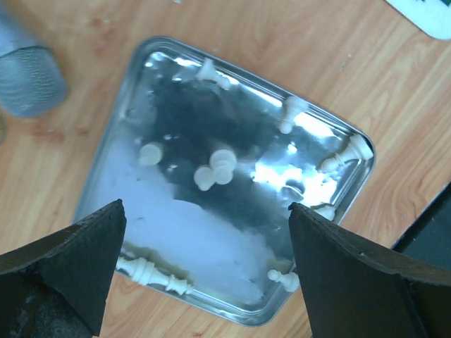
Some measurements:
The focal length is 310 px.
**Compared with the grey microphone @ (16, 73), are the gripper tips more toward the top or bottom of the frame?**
bottom

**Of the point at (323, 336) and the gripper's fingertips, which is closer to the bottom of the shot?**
the point at (323, 336)

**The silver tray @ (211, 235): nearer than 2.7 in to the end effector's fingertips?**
no

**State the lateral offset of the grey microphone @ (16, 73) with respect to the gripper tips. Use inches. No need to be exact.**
left by 4 in

